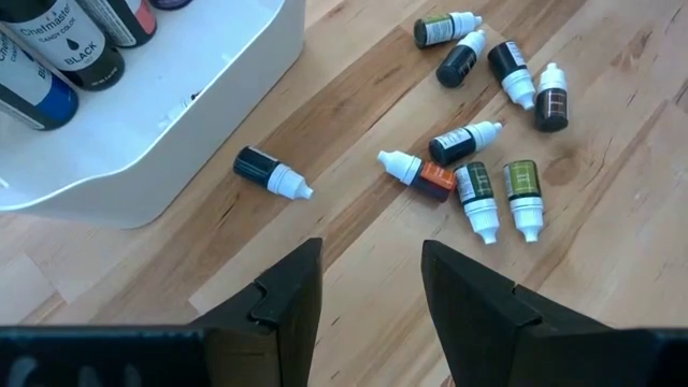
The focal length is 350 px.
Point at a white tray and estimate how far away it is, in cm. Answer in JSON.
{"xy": [228, 36], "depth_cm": 24.5}
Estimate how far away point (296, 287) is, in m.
0.072
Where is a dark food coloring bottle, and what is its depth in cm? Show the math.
Position in the image: (259, 167)
Edge pixels: (237, 156), (311, 195)
Size in the image = sqrt((311 - 237)**2 + (195 - 156)**2) = 84 px
Actual size ~ 5.1 cm
Distance from the camera = focal length * actual size / size in the image = 350 * 5.1 / 84 = 21.2 cm
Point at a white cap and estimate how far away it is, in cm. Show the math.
Position in the image: (402, 165)
Edge pixels: (378, 154), (416, 173)
Size in the image = sqrt((416 - 378)**2 + (173 - 154)**2) = 42 px
Actual size ~ 2.6 cm
Distance from the camera = focal length * actual size / size in the image = 350 * 2.6 / 42 = 21.7 cm
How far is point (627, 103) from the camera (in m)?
0.251
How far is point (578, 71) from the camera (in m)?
0.257
